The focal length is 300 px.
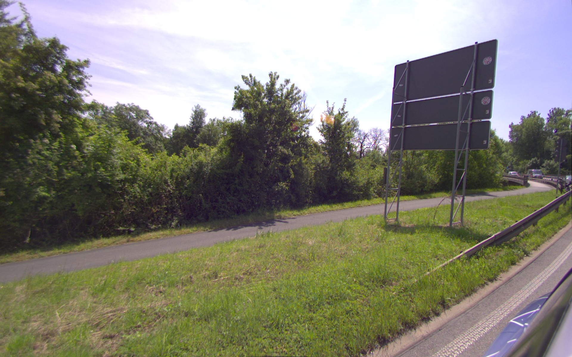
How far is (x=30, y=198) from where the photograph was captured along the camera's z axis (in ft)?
29.5

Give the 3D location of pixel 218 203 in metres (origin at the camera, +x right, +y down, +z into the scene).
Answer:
(-2.64, 1.11, 12.21)

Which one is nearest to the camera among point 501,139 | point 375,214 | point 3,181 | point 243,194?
point 3,181

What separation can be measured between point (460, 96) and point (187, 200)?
10754mm

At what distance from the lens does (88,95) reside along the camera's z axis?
39.7 ft

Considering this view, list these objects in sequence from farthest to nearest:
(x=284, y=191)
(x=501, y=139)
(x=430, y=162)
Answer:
1. (x=501, y=139)
2. (x=430, y=162)
3. (x=284, y=191)

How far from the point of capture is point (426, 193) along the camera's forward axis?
70.5 feet

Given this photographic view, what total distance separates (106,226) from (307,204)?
9.06 meters

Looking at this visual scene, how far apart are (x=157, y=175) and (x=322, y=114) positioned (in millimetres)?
10874

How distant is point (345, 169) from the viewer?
1750 centimetres

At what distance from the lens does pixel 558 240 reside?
6.84 meters

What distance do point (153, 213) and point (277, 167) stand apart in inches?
238

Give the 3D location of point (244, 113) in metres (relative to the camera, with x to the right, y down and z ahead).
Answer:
(-2.08, -3.23, 16.12)

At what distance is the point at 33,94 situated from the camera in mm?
9356

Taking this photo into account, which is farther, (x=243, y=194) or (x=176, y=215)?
(x=243, y=194)

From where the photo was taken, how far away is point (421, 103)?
9494mm

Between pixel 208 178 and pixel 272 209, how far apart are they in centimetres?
321

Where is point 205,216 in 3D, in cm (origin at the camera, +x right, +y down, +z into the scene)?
(-312, 162, 1199)

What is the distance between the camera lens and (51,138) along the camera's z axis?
11.6 m

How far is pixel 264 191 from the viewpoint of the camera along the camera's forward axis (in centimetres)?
1419

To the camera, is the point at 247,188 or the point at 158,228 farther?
the point at 247,188

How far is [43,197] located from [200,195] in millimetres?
5077

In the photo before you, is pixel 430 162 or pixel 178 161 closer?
pixel 178 161
